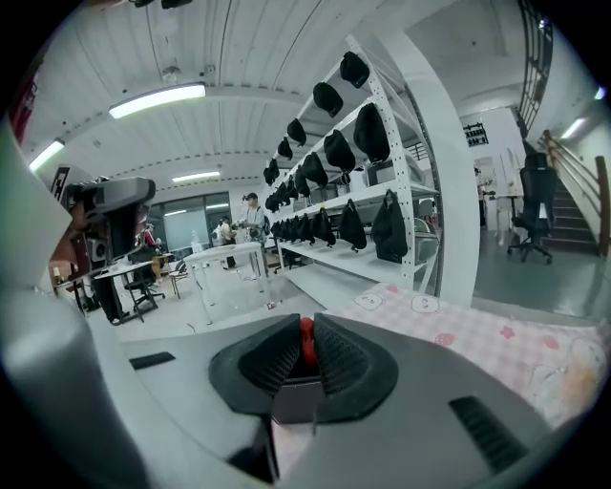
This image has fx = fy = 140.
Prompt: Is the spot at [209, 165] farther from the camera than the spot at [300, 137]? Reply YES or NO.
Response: YES.

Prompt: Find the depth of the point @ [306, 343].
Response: 0.1 m.

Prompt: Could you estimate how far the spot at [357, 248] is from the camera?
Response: 0.8 m.

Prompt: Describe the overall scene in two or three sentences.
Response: A wide fisheye view shows a workshop-like room with a white ceiling, strip lights and a tall rack holding many dark items. Tables, chairs and people are visible in the background, and a staircase is on the right. Dark gripper jaws fill the bottom of the view.

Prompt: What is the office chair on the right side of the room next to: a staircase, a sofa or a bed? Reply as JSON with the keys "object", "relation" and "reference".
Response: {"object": "office chair", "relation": "next to", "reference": "staircase"}

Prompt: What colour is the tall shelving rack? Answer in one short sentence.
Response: The shelving rack is white.

